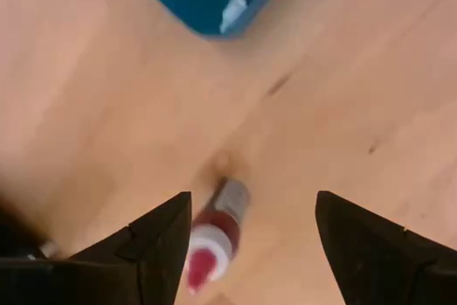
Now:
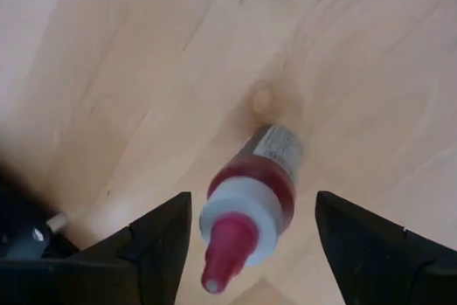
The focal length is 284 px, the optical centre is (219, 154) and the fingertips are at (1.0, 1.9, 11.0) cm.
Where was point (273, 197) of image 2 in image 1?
[226, 238]
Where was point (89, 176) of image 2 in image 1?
[81, 210]
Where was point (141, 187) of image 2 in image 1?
[125, 220]
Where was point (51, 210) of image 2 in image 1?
[44, 238]
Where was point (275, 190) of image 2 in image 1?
[227, 233]
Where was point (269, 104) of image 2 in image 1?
[227, 164]
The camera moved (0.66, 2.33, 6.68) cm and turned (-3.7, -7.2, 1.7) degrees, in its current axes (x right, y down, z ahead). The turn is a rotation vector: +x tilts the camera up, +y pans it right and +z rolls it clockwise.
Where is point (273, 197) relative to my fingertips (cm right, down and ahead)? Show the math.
Same point in image 1: (226, 238)
Lens distortion: small, but the parallax is too slight for a reliable depth
Depth ≈ 9.4 cm
Right of the camera = (x - centre x) · depth / focal length = (273 - 219) · 9.4 / 284 = 1.8 cm
Down from the camera = (y - centre y) · depth / focal length = (197 - 154) · 9.4 / 284 = 1.4 cm
Offset = (right, down, depth) - fingertips = (1.8, 1.4, 9.4) - (1.0, 1.9, 11.0) = (0.8, -0.5, -1.6) cm
Would closing now pinch that exact spot? maybe
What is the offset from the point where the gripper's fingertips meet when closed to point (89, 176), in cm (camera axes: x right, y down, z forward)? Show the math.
Same point in image 1: (81, 210)
Lens distortion: small
With the camera's turn undone = (81, 210) rotated by (3.7, 7.2, -1.7) degrees = (125, 192)
Parallax in x = 125 - 89 = 36 px
Pixels from centre = 125 - 219 = -94 px
Depth = (focal length · move right - pixels from centre · move ahead) / parallax = (284 · 0.66 - (-94) · 6.68) / 36 = (187.44 - (-627.92)) / 36 = 815.36 / 36 = 22.6 cm
Right of the camera = (x - centre x) · depth / focal length = (89 - 219) · 22.6 / 284 = -10.3 cm
Down from the camera = (y - centre y) · depth / focal length = (176 - 154) · 22.6 / 284 = 1.8 cm
Offset = (right, down, depth) - fingertips = (-10.3, 1.8, 22.6) - (1.0, 1.9, 11.0) = (-11.3, -0.1, 11.6) cm
Would closing now pinch that exact spot? no
